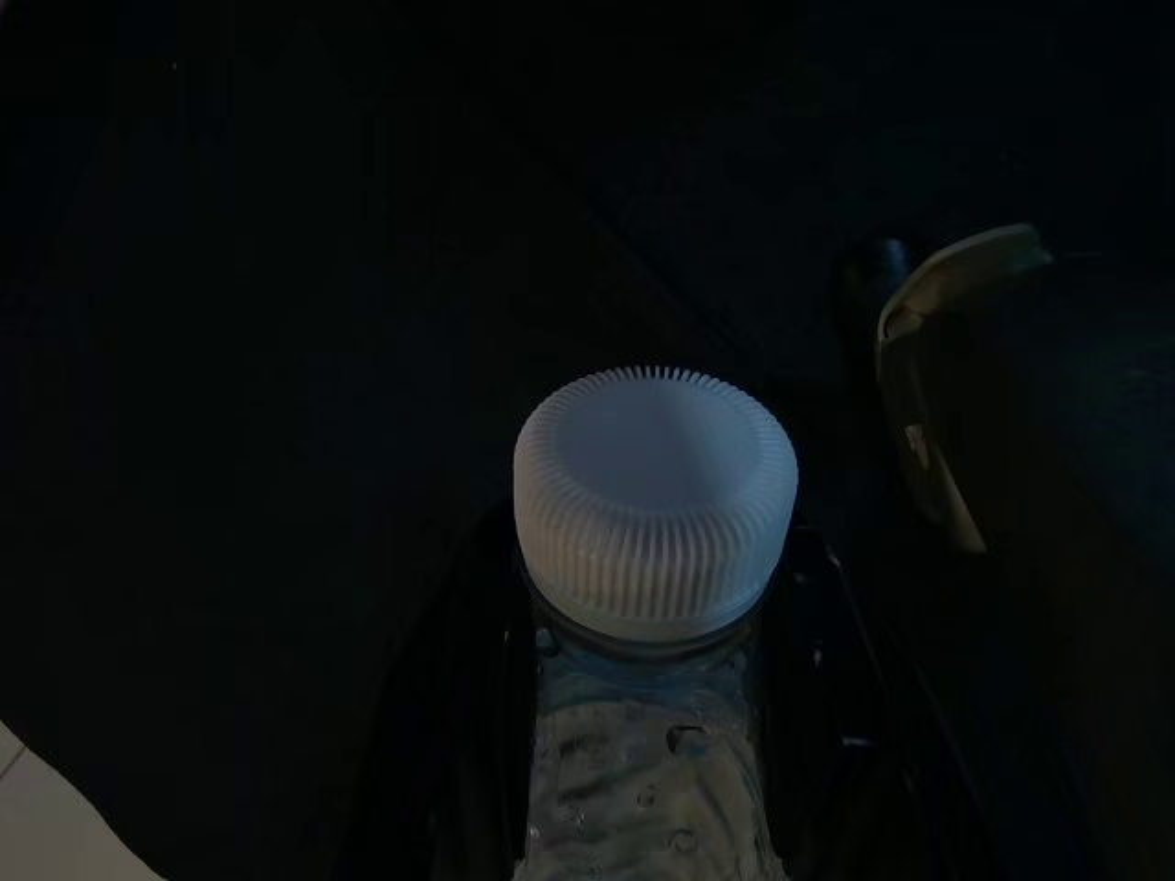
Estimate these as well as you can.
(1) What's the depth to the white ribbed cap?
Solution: Looks like 7.1 centimeters.
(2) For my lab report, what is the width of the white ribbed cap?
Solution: About 2.7 centimeters, judging by the image.
